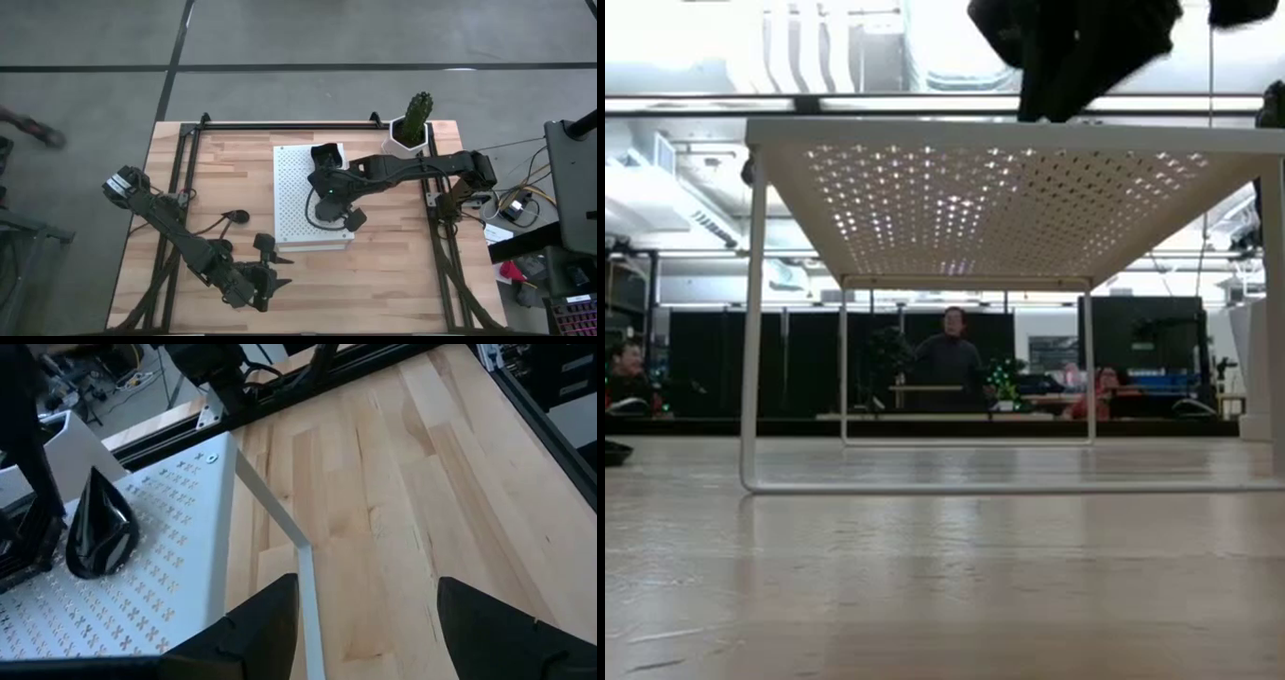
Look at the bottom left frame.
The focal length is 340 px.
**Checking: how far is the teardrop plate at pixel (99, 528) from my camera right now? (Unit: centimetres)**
From the viewpoint of this photo, the teardrop plate at pixel (99, 528) is 20.9 cm away.

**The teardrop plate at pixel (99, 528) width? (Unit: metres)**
From the image, the width of the teardrop plate at pixel (99, 528) is estimated at 0.043 m.

